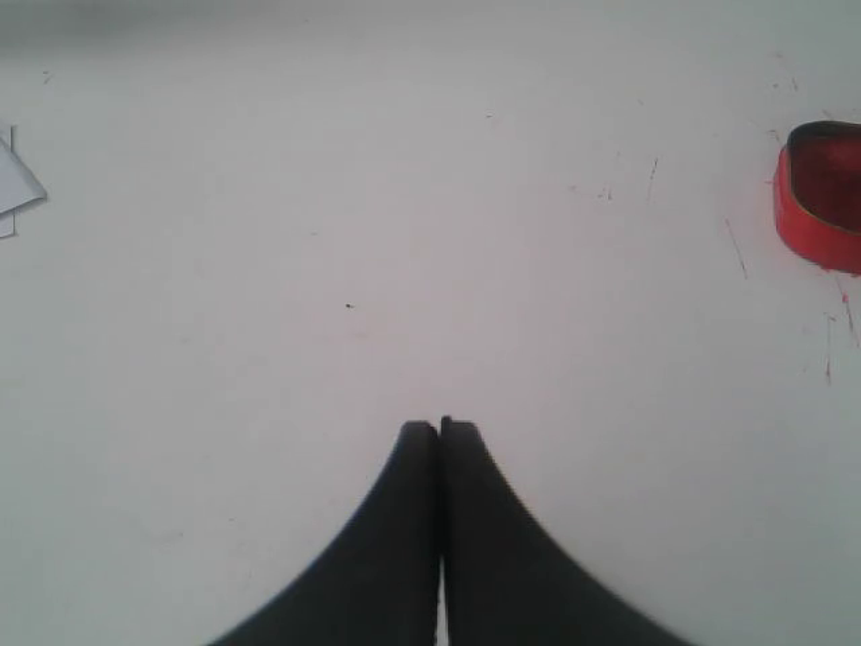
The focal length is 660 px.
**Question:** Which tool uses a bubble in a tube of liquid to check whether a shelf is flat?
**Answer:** A spirit level does that.

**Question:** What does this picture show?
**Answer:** A dark gripper points over a pale, marked surface, with a red open container partly in view on the right and some white, paper-like sheets at the left edge.

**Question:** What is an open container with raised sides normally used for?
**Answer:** It is normally used for holding or storing things.

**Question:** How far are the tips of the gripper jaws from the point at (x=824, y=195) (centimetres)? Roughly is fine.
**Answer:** 28

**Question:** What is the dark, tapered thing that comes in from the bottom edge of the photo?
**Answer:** It is the gripper, with its two fingers close together.

